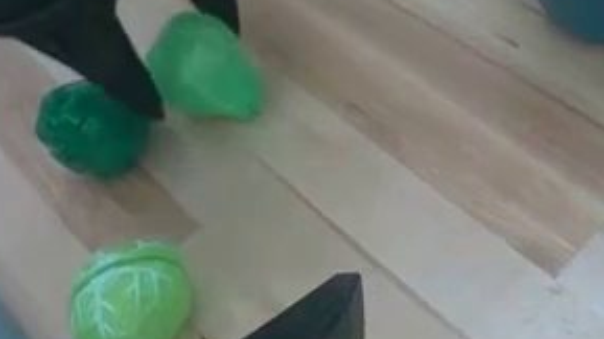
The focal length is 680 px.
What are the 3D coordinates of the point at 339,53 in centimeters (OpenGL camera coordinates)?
(2.3, 6.5, -38.5)

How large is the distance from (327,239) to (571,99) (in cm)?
14.0

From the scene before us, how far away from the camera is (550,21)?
0.355 m

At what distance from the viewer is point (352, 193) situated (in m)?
0.331

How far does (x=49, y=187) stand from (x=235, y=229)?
11.2 cm

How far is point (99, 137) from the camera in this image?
353mm

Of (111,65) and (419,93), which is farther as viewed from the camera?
(419,93)

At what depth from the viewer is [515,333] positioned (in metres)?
0.269

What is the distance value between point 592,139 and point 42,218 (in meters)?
0.279

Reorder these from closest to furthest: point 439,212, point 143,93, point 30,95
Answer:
point 439,212
point 143,93
point 30,95

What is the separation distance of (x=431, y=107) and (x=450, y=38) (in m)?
0.049

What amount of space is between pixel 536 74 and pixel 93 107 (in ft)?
0.724

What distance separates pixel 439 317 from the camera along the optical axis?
0.929 feet

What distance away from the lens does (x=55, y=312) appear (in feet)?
1.121

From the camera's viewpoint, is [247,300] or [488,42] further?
[488,42]

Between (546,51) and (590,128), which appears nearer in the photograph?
(590,128)

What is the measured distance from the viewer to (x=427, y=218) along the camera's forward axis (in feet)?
1.019

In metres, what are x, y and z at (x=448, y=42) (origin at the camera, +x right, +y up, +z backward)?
(0.081, 0.070, -0.367)

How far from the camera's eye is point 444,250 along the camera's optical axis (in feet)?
0.981

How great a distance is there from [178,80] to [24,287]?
12.3cm

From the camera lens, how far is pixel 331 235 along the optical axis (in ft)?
1.055

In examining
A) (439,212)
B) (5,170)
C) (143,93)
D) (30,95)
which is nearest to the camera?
(439,212)

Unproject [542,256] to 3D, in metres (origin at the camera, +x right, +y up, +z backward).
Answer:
(0.105, -0.038, -0.283)
